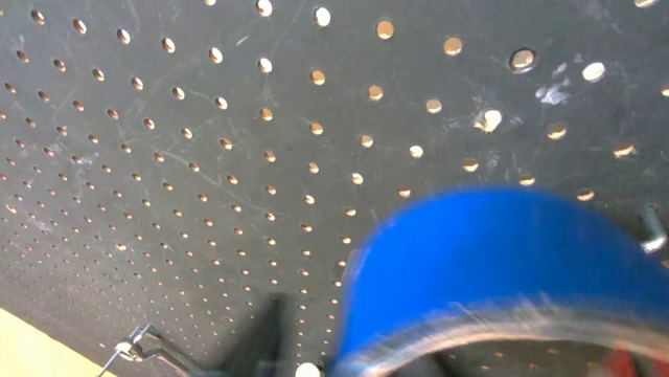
**Question:** Work out whether point column 222, row 311 or point column 83, row 339 is the more distant one.
**Answer:** point column 83, row 339

**Question:** What's the camera's distance to point column 276, row 354? (Unit: mm)
**Answer:** 87 millimetres

**Question:** How far does the camera sit from point column 146, row 23? (Unit: mm)
**Answer:** 123 millimetres

**Question:** Kindly provide the distance between point column 83, row 339 and point column 484, row 157. (Unit: mm)
**Answer:** 544 millimetres

**Question:** What's the depth of point column 484, row 157 in this frame? (Unit: mm)
**Answer:** 115 millimetres

**Question:** Depth estimate for point column 578, row 39, please. (Unit: mm)
**Answer:** 88 millimetres

**Question:** For this image, determine the depth of point column 22, row 315. (Unit: mm)
**Answer:** 469 millimetres

**Question:** Please determine how far apart point column 222, row 311 and point column 276, row 354 are. (Unit: mm)
**Answer:** 187 millimetres

